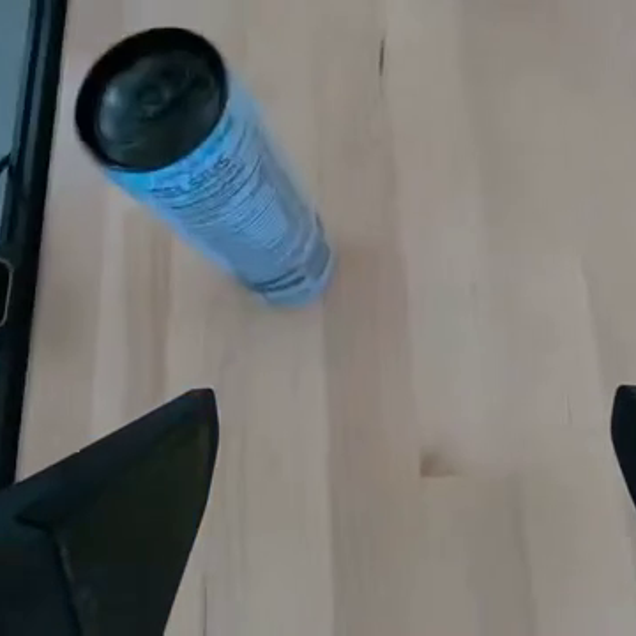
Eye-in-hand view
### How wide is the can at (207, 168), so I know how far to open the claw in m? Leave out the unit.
0.046

